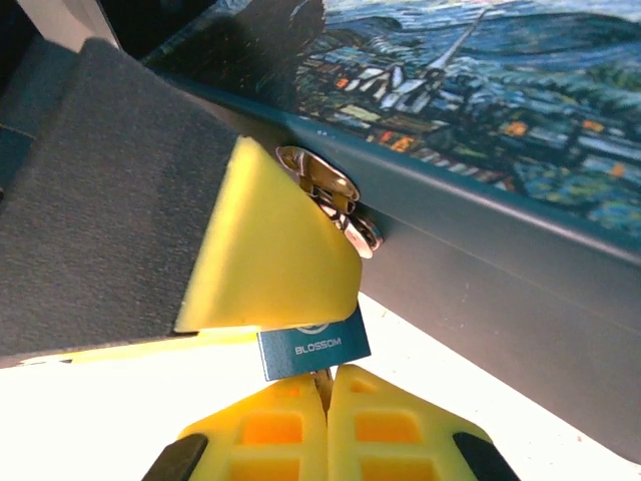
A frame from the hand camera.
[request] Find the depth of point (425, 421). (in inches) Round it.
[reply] About 3 inches.
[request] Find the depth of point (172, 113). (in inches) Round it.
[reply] About 3 inches.
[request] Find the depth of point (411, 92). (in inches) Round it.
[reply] About 3 inches.
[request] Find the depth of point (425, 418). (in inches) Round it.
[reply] About 3 inches.
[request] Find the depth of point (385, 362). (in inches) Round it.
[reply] About 8 inches.
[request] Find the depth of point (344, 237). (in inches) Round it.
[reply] About 3 inches.
